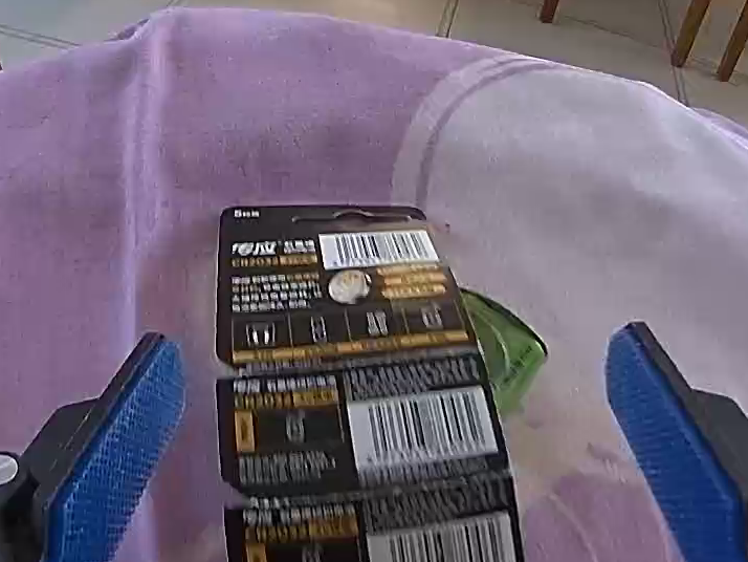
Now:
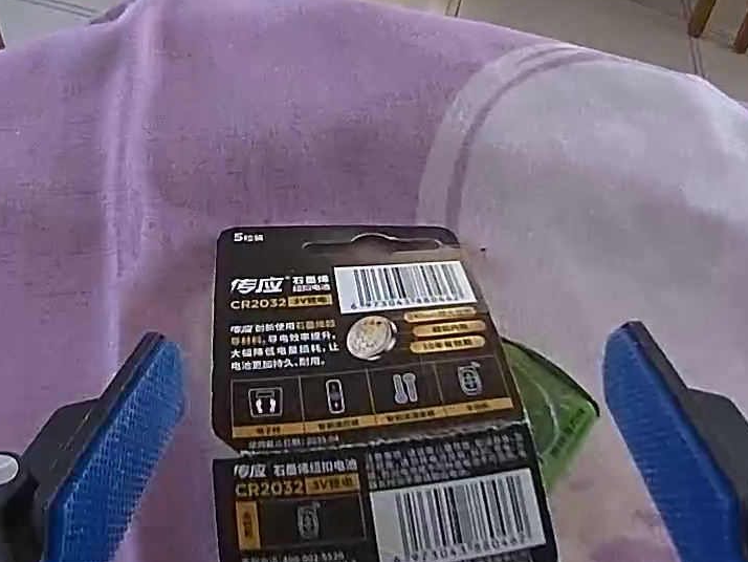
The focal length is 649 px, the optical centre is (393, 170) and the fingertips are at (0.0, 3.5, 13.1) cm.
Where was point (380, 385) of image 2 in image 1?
[356, 322]
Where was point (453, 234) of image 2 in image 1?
[421, 212]
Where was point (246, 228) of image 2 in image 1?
[245, 206]
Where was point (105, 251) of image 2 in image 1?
[124, 224]
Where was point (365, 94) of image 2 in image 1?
[348, 99]
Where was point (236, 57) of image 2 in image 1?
[235, 69]
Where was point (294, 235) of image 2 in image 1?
[286, 212]
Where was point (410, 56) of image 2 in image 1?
[387, 66]
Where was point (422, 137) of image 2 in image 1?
[396, 135]
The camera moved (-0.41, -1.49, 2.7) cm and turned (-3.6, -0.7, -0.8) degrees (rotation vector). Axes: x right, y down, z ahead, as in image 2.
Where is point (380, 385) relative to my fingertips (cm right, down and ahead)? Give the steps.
In image 1: (356, 322)
Lens distortion: small
Corrected for the turn = (356, 322) rotated by (3.6, 0.7, 0.8) degrees = (363, 279)
Parallax in y = 279 - 385 = -106 px
Pixels from centre = 279 - 170 = 109 px
Depth = (focal length * move down - pixels from centre * move ahead) / parallax = (649 * (-1.49) - 109 * 2.7) / (-106) = (-967.01 - 294.3) / (-106) = -1261.31 / (-106) = 11.9 cm
Right of the camera ≈ -0.3 cm
Down from the camera ≈ 4.1 cm
From the fingertips = (right, down, depth) - fingertips = (-0.3, 4.1, 11.9) - (0.0, 3.5, 13.1) = (-0.3, 0.6, -1.2) cm
Between the fingers? yes
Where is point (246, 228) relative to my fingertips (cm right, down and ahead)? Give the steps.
In image 1: (245, 206)
Lens distortion: small
Corrected for the turn = (245, 206) rotated by (3.6, 0.7, 0.8) degrees = (253, 163)
Parallax in y = 163 - 228 = -65 px
Pixels from centre = 163 - 170 = -7 px
Depth = (focal length * move down - pixels from centre * move ahead) / parallax = (649 * (-1.49) - (-7) * 2.7) / (-65) = (-967.01 - (-18.9)) / (-65) = -948.11 / (-65) = 14.6 cm
Right of the camera = (x - centre x) * depth / focal length = (246 - 393) * 14.6 / 649 = -3.3 cm
Down from the camera = (y - centre y) * depth / focal length = (228 - 170) * 14.6 / 649 = 1.3 cm
From the fingertips = (right, down, depth) - fingertips = (-3.3, 1.3, 14.6) - (0.0, 3.5, 13.1) = (-3.3, -2.2, 1.5) cm
Between the fingers? no
